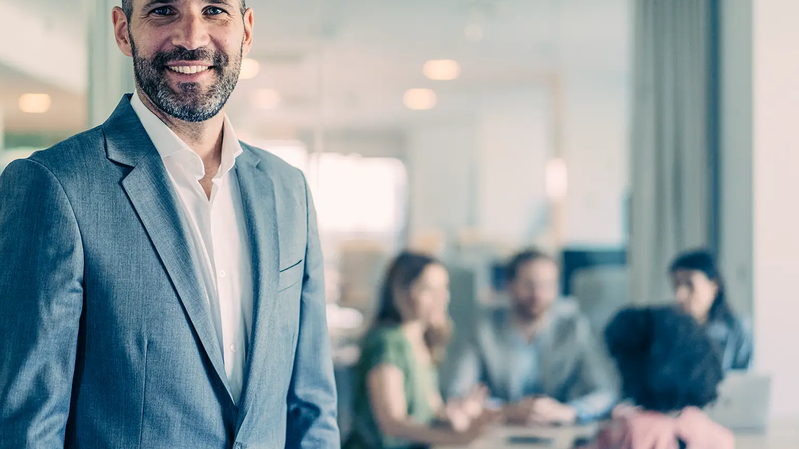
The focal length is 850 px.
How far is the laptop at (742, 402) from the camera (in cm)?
282.0
